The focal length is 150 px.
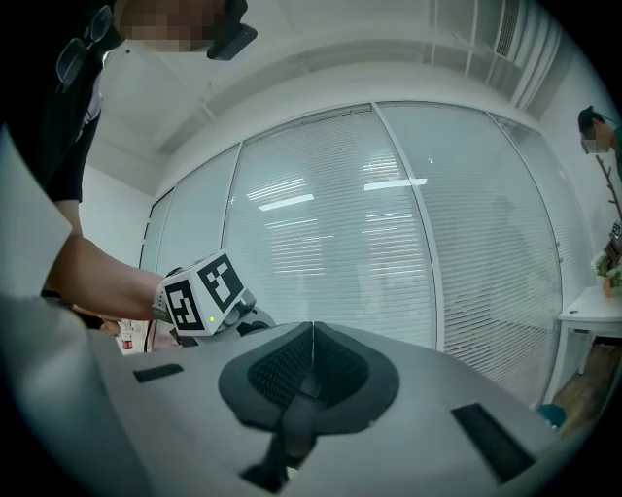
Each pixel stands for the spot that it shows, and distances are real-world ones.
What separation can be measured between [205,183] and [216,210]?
0.402 m

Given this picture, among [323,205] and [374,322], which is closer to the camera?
[374,322]

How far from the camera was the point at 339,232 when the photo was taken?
0.631 m

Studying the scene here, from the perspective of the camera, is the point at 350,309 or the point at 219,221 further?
the point at 219,221

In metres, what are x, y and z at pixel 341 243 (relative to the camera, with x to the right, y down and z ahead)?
(0.124, -0.021, 0.618)

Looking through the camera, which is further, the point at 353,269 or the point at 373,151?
the point at 373,151

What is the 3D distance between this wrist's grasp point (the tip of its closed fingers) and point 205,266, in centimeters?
11.7

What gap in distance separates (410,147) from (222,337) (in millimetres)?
1015

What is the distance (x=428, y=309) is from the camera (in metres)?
0.460

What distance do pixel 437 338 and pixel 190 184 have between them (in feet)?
6.759

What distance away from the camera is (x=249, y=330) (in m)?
0.194

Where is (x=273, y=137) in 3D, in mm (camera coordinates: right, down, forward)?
(-292, -835, 931)

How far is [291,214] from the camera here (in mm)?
720

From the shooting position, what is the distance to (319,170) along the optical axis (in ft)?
2.421

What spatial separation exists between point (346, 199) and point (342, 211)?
6.3cm

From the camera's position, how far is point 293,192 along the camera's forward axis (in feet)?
2.449

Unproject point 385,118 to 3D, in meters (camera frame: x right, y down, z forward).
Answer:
(0.448, -0.797, 0.673)

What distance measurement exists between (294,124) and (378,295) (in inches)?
48.32

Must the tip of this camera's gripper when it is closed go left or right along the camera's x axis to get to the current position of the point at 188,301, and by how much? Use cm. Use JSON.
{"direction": "left", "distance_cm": 12.0}

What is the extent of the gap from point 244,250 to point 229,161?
31.98 inches

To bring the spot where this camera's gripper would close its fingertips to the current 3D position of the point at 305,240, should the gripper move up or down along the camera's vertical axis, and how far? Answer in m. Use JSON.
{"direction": "up", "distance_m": 0.089}

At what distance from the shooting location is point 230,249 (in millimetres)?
779

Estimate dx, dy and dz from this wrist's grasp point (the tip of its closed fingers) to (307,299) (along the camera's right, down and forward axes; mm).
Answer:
(-14, 166, 500)

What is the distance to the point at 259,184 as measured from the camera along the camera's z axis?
0.834 meters

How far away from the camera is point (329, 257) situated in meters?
0.619
